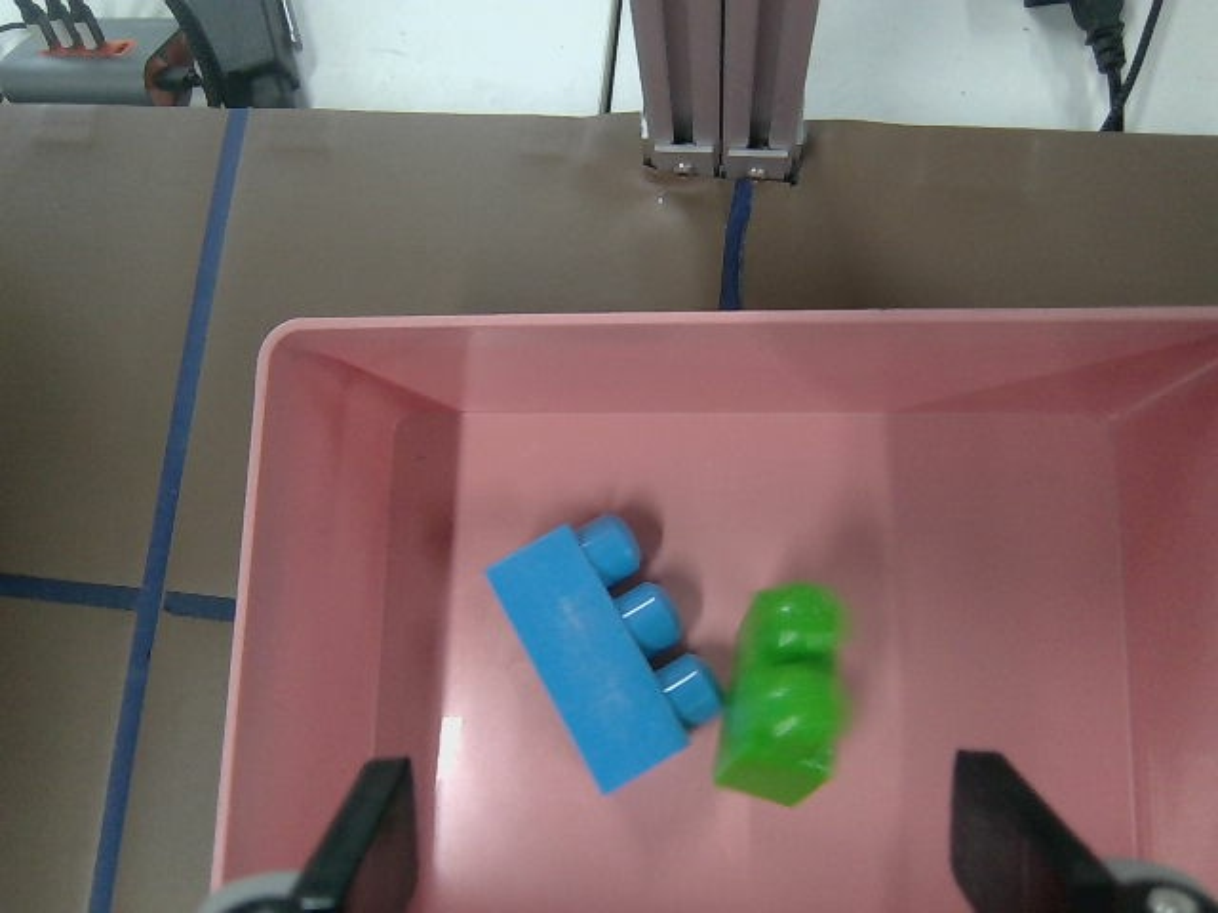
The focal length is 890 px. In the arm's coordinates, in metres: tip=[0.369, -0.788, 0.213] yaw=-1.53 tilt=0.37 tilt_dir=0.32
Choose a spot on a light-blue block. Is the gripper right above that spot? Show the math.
Light-blue block: pixel (598, 659)
Where the gripper would land: (700, 720)
Offset right in the image: about -0.038 m
Offset up in the image: about 0.024 m
Image right, in the arm's axes = (cos(yaw), sin(yaw)) = (cos(-1.53), sin(-1.53)) = (0.041, -0.999)
Image up, in the arm's axes = (-sin(yaw), cos(yaw)) = (0.999, 0.041)
Move = offset right * image right + offset up * image up = -0.038 * (0.041, -0.999) + 0.024 * (0.999, 0.041) = (0.022, 0.039) m
Goal = tip + move = (0.369, -0.788) + (0.022, 0.039) = (0.391, -0.749) m
Distance to move = sqrt(0.022^2 + 0.039^2) = 0.045 m
Lined up (within 0.02 m)? 0.045 >= 0.02, so no
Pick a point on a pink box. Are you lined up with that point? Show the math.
Pink box: pixel (322, 611)
Where the gripper would land: (700, 720)
Offset right in the image: about -0.139 m
Offset up in the image: about 0.044 m
Image right, in the arm's axes = (cos(yaw), sin(yaw)) = (cos(-1.53), sin(-1.53)) = (0.041, -0.999)
Image up, in the arm's axes = (-sin(yaw), cos(yaw)) = (0.999, 0.041)
Move = offset right * image right + offset up * image up = -0.139 * (0.041, -0.999) + 0.044 * (0.999, 0.041) = (0.038, 0.141) m
Goal = tip + move = (0.369, -0.788) + (0.038, 0.141) = (0.407, -0.647) m
Distance to move = sqrt(0.038^2 + 0.141^2) = 0.146 m
Lined up (within 0.02 m)? 0.146 >= 0.02, so no
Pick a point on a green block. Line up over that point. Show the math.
Green block: pixel (779, 695)
Where the gripper would land: (700, 720)
Offset right in the image: about 0.027 m
Offset up in the image: about 0.010 m
Image right, in the arm's axes = (cos(yaw), sin(yaw)) = (cos(-1.53), sin(-1.53)) = (0.041, -0.999)
Image up, in the arm's axes = (-sin(yaw), cos(yaw)) = (0.999, 0.041)
Move = offset right * image right + offset up * image up = 0.027 * (0.041, -0.999) + 0.010 * (0.999, 0.041) = (0.011, -0.027) m
Goal = tip + move = (0.369, -0.788) + (0.011, -0.027) = (0.380, -0.815) m
Distance to move = sqrt(0.011^2 + (-0.027)^2) = 0.029 m
Already lined up (within 0.02 m)? 0.029 >= 0.02, so no
